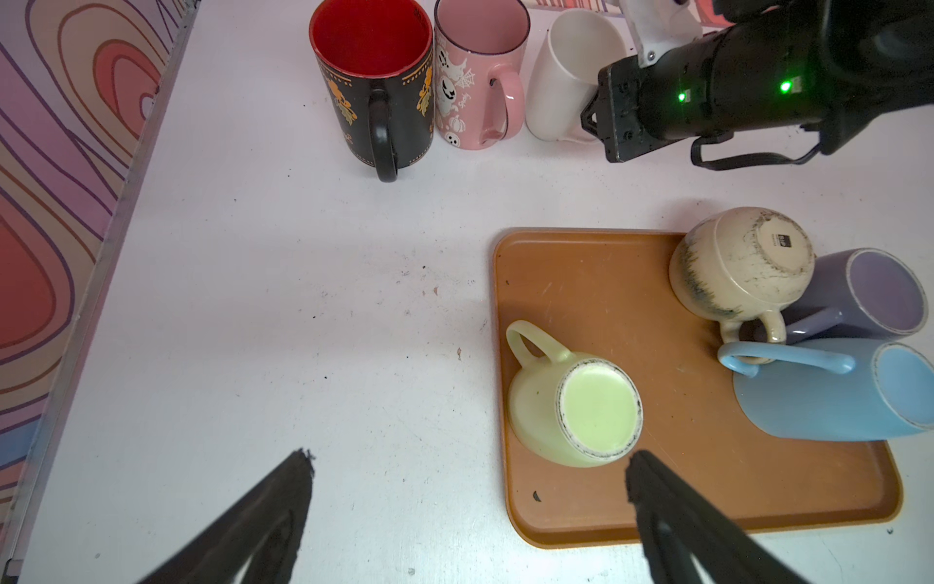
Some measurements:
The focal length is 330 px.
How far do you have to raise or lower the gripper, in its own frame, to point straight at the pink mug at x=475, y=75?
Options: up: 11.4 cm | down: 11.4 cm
up: 11.4 cm
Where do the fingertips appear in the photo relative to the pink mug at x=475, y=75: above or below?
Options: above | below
below
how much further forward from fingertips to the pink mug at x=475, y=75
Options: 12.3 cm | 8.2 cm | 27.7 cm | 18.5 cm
27.7 cm
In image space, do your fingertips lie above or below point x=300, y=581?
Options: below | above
above
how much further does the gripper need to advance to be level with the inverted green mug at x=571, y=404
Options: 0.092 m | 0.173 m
0.092 m
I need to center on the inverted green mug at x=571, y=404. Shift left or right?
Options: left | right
right
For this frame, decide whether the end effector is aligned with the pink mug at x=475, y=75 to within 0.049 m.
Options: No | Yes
No
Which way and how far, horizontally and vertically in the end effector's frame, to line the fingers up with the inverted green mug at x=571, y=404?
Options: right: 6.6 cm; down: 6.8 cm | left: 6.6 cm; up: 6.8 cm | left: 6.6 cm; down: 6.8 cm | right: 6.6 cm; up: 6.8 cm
right: 6.6 cm; down: 6.8 cm
